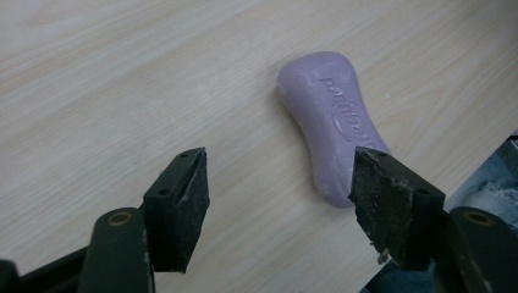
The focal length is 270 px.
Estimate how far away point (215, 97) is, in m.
0.167
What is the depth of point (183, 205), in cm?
7.5
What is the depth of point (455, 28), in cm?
22.1
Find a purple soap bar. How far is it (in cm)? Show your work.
Position in the image: (319, 88)
Edge pixels: (306, 139), (368, 115)
Size in pixels = √((368 − 306)² + (139 − 115)²) = 66 px
Real size ≈ 4.1 cm
Depth = focal length × real size / size in pixels = 270 × 4.1 / 66 = 16.8 cm
